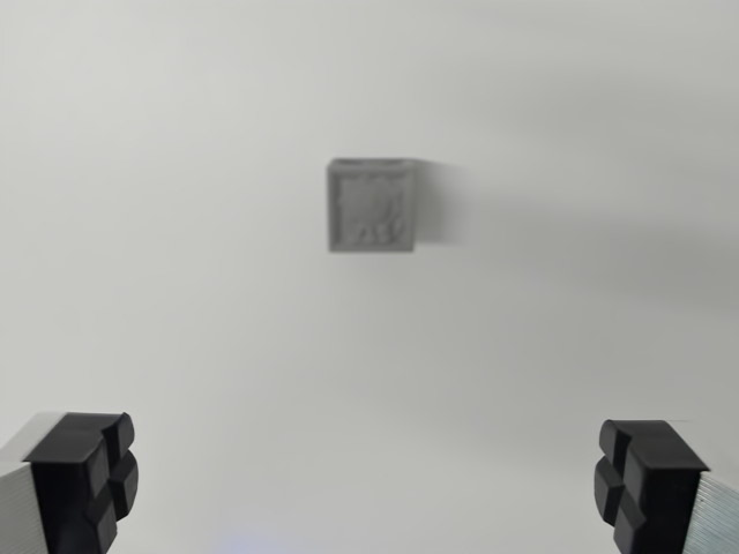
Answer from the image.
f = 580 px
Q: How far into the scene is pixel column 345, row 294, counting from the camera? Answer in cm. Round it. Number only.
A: 42
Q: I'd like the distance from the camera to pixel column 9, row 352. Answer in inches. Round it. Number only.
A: 17
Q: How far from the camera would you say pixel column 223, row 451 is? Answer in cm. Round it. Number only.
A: 46
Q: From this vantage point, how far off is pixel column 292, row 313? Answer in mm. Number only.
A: 426
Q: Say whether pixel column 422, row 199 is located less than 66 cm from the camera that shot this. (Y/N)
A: Y
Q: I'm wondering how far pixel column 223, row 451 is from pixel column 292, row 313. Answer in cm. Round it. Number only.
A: 13
